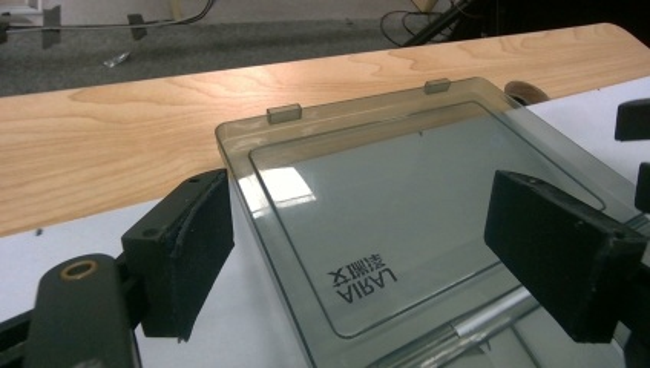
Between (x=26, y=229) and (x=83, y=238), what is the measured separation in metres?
0.042

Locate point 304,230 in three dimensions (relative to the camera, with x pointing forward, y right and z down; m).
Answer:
(0.160, -0.009, 0.023)

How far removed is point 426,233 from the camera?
0.172m

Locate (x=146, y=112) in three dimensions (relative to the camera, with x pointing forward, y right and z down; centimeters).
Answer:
(20.3, -10.9, -4.3)

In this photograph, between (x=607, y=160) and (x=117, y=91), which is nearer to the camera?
(x=117, y=91)

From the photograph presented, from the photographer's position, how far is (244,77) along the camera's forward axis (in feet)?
0.773

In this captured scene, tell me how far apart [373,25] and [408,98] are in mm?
1451

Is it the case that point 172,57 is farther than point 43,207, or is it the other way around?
point 172,57

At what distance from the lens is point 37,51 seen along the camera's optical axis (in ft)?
3.521

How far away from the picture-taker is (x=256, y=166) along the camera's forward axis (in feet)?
0.570

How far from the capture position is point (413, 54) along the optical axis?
0.293m

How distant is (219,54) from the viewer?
1222mm

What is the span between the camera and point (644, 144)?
0.254 m

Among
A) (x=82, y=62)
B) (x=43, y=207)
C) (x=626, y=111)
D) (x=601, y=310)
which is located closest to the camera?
(x=601, y=310)

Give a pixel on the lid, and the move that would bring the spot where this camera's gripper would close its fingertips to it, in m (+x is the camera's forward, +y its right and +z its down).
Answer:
(399, 200), offset (0.068, 0.031, 0.003)

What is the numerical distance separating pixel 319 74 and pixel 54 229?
0.621 feet

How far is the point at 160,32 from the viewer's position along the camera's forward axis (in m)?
1.224

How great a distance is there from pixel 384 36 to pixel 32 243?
1.556m
